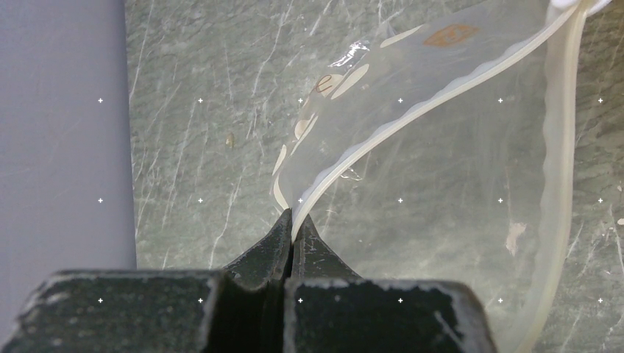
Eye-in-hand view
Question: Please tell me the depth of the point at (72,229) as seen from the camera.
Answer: Roughly 426 mm from the viewpoint.

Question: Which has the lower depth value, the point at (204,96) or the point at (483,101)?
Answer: Pretty sure it's the point at (483,101).

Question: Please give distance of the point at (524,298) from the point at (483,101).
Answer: Roughly 194 mm.

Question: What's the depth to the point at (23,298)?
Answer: Looks like 370 mm.

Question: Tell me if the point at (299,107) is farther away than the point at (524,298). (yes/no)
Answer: yes

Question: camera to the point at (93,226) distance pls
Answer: Close to 451 mm.

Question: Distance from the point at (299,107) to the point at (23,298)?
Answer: Straight line: 397 mm.

